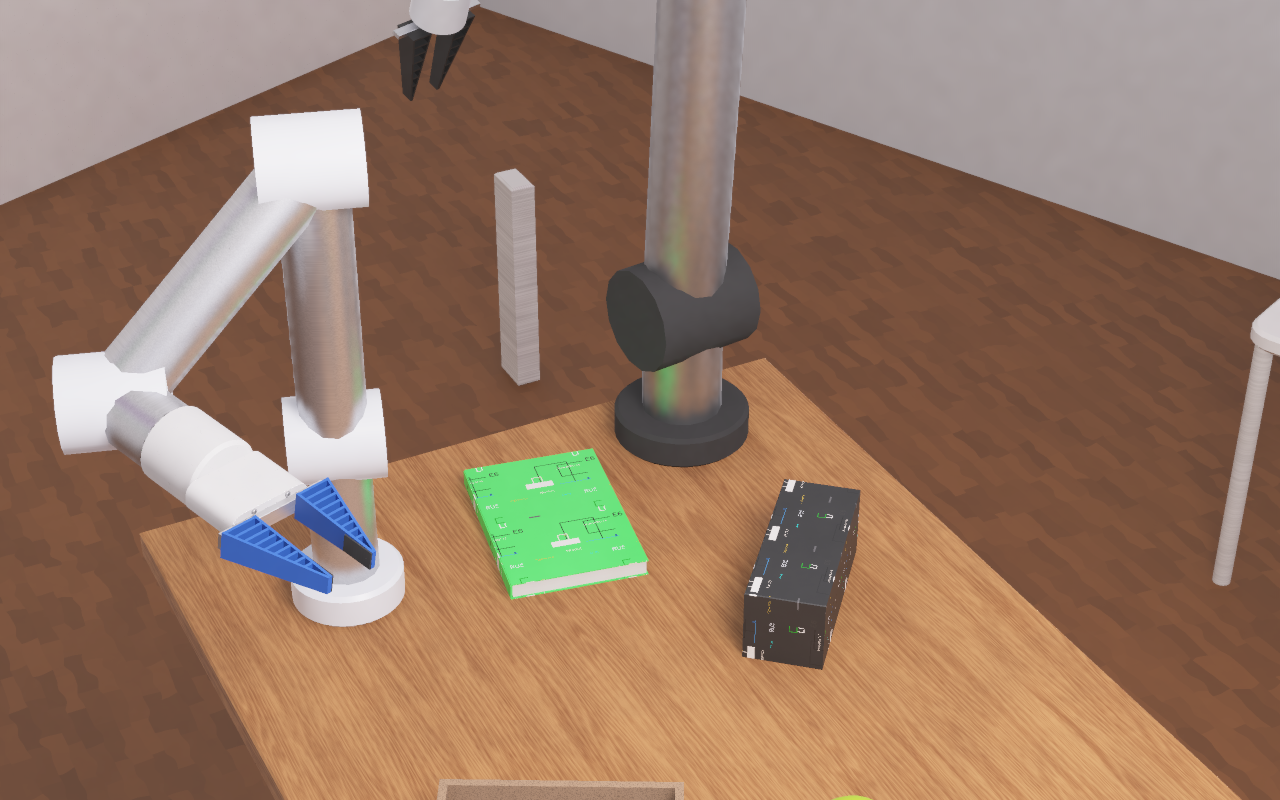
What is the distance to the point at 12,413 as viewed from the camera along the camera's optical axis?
3760 millimetres

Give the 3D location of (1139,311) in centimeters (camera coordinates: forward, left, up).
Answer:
(405.7, -94.5, 16.7)

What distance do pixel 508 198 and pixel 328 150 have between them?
6.402ft

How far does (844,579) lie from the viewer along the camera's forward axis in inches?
79.06

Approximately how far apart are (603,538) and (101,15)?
277.6 cm

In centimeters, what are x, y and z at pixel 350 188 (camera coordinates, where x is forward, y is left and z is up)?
(170.6, 23.0, 16.8)

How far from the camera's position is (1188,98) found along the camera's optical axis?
412.1cm

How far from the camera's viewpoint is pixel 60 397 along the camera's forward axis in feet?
5.558

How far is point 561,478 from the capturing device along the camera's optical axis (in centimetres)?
215.2

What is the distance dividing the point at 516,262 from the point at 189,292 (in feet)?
6.570

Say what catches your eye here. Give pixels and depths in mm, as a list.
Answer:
- book (554, 523): 2088 mm

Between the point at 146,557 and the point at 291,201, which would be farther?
the point at 146,557

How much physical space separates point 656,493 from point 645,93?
282.8 cm

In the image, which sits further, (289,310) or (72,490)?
(72,490)

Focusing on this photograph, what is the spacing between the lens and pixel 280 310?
159.79 inches

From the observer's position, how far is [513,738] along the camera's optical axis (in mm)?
1853

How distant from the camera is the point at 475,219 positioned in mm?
4365

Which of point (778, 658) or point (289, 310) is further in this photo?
point (778, 658)
